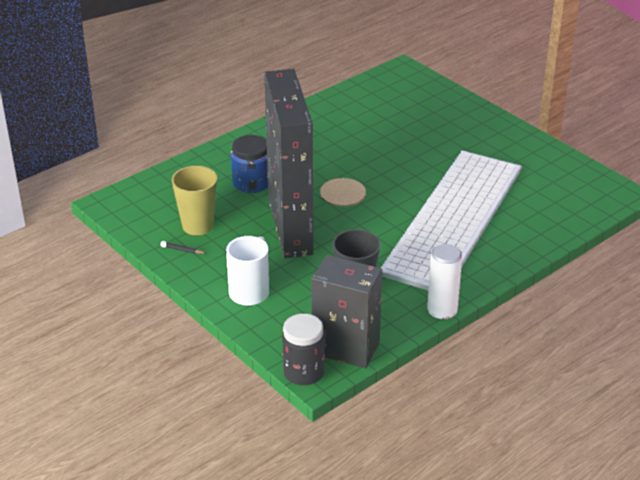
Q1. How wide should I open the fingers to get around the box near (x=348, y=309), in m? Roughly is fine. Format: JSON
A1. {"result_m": 0.1}

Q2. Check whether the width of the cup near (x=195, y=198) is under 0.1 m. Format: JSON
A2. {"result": true}

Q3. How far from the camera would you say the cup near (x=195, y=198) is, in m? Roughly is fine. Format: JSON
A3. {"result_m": 2.3}

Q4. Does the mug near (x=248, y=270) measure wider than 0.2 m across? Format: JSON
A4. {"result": false}

